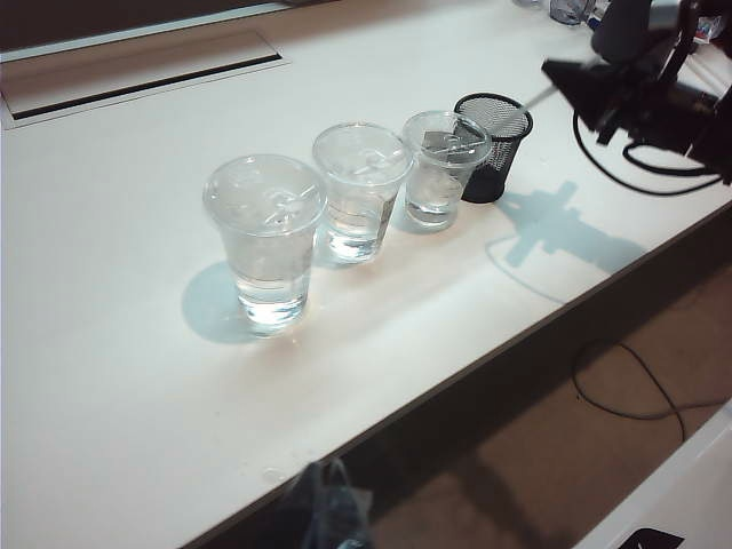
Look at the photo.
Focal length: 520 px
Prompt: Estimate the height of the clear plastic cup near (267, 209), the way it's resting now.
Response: I'd say 6.2 inches.

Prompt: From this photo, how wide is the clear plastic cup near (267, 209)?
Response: It measures about 3.0 inches.

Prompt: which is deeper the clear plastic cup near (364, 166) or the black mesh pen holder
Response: My answer is the black mesh pen holder.

